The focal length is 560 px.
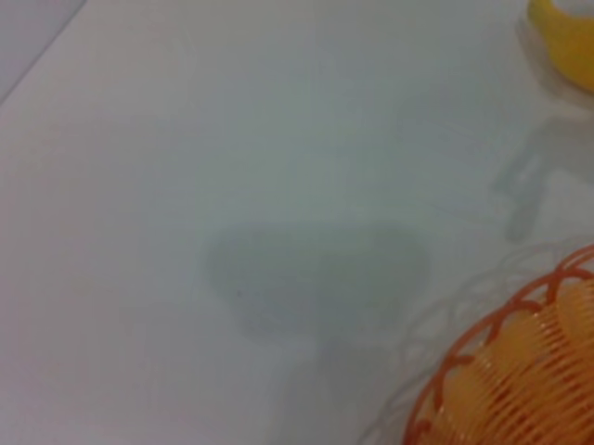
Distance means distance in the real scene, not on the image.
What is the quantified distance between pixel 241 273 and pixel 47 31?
23.0cm

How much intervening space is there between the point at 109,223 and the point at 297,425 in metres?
0.154

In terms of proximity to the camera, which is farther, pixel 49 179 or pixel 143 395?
pixel 49 179

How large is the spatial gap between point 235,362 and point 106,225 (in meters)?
0.113

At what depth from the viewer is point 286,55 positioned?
37.1 centimetres

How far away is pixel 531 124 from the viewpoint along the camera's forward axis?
1.047 ft

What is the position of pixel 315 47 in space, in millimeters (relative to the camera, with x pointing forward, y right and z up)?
(372, 16, 117)

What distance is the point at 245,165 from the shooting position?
32.9 cm

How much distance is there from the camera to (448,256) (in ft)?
0.929

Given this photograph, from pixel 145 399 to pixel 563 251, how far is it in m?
0.212

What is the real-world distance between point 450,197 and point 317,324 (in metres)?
0.099

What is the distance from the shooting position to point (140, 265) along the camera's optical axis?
0.304 metres

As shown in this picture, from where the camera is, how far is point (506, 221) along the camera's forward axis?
0.289 metres

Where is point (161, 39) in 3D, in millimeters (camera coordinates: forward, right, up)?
(393, -89, 128)

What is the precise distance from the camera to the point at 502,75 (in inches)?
13.38

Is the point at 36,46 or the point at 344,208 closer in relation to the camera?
the point at 344,208

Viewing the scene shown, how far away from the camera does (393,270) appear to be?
0.283m

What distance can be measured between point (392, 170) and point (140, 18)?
221 millimetres

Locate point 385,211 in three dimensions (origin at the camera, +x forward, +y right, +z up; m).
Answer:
(0.301, 0.051, 0.007)

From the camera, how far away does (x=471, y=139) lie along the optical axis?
1.045 feet

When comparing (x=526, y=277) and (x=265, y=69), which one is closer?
(x=526, y=277)
